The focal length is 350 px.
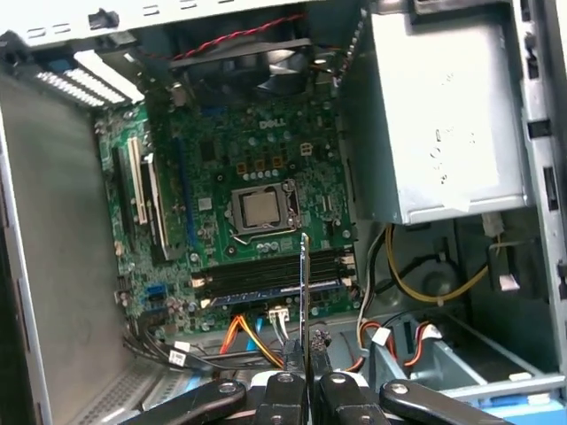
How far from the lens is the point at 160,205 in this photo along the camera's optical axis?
11.35 inches

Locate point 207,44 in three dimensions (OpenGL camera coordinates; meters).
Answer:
(-0.044, 0.103, -0.208)

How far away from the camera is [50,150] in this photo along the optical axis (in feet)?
0.954

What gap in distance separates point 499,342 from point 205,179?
307mm

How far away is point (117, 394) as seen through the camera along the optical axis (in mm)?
293

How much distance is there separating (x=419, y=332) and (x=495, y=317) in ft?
0.215

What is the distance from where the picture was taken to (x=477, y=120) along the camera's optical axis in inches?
8.40

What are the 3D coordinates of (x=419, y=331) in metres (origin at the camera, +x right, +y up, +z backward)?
(0.120, -0.100, -0.306)

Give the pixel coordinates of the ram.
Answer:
(306, 293)

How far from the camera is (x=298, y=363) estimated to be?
12.3 cm

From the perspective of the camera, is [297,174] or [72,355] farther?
[297,174]

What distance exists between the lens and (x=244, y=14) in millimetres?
205

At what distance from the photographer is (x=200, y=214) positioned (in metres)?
0.360

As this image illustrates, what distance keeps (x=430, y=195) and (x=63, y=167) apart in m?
0.298

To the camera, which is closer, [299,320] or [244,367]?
[244,367]

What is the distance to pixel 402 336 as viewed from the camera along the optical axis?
0.362 metres

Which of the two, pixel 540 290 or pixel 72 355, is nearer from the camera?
pixel 540 290

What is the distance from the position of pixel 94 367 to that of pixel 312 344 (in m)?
0.249
